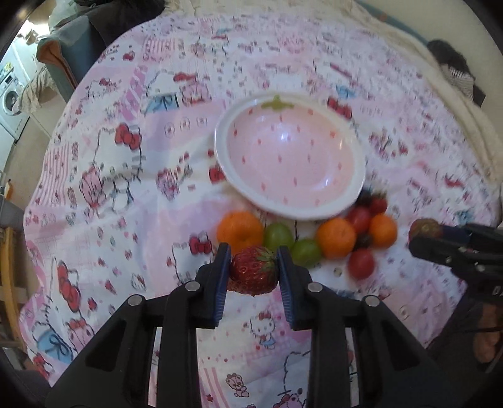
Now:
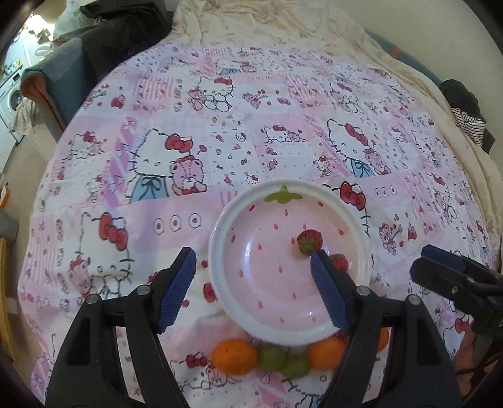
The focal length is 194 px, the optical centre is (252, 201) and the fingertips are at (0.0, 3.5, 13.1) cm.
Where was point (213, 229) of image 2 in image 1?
[217, 124]
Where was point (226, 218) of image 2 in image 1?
[228, 117]
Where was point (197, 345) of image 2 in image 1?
[201, 222]
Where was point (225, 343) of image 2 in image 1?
[230, 212]
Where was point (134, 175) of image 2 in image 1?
[147, 100]
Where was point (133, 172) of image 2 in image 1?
[146, 97]
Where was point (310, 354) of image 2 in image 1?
[319, 237]
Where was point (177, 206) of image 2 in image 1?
[186, 113]
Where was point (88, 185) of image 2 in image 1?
[105, 110]
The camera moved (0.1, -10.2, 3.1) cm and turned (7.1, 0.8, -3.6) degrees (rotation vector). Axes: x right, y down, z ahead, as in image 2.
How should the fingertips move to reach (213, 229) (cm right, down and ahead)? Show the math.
Same point in image 1: (217, 124)
Lens distortion: too large to triangulate
Depth by eye ≈ 20.2 cm
Right of the camera = (x - centre x) × depth / focal length = (213 - 252) × 20.2 / 194 = -4.1 cm
Down from the camera = (y - centre y) × depth / focal length = (229 - 201) × 20.2 / 194 = 2.9 cm
From the fingertips = (right, down, depth) - fingertips = (-4.1, 2.9, 20.2) - (0.0, 3.5, 13.1) = (-4.1, -0.6, 7.1) cm
Between the fingers? no
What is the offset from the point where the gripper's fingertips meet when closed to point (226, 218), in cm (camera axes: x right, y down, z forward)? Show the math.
Same point in image 1: (228, 117)
Lens distortion: too large to triangulate
Depth by eye ≈ 21.2 cm
Right of the camera = (x - centre x) × depth / focal length = (226 - 252) × 21.2 / 194 = -2.8 cm
Down from the camera = (y - centre y) × depth / focal length = (218 - 201) × 21.2 / 194 = 1.9 cm
From the fingertips = (right, down, depth) - fingertips = (-2.8, 1.9, 21.2) - (0.0, 3.5, 13.1) = (-2.8, -1.6, 8.1) cm
Between the fingers? no
